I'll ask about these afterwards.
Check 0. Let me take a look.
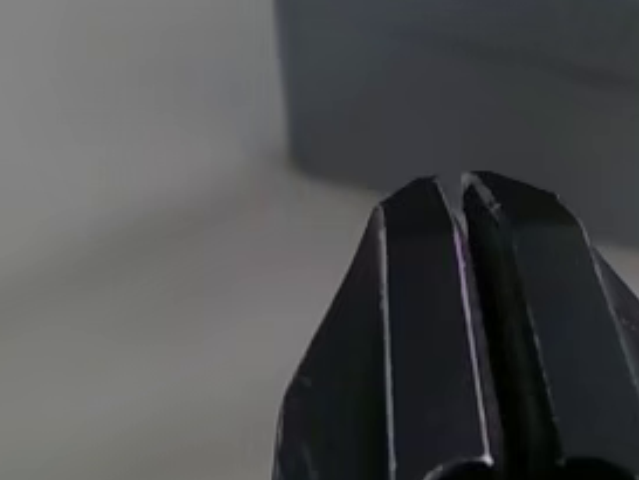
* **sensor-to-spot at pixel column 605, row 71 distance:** 0.11 meters
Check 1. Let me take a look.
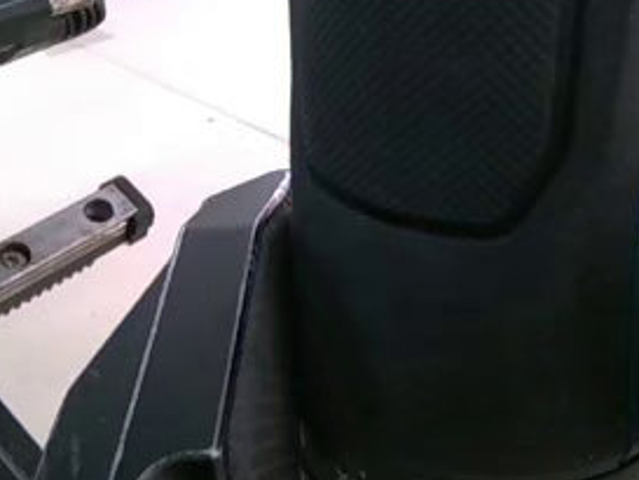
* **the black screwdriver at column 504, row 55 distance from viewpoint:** 0.06 meters
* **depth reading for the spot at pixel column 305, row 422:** 0.09 meters
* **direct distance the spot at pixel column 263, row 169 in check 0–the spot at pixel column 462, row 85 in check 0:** 0.05 meters
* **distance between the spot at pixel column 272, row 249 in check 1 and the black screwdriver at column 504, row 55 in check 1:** 0.03 meters
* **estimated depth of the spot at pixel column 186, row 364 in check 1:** 0.07 meters
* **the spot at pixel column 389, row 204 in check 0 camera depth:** 0.10 meters
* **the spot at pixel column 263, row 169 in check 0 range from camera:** 0.16 meters
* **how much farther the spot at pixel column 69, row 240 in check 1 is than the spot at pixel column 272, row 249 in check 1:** 0.10 meters
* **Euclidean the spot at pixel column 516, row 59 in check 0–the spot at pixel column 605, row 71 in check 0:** 0.01 meters
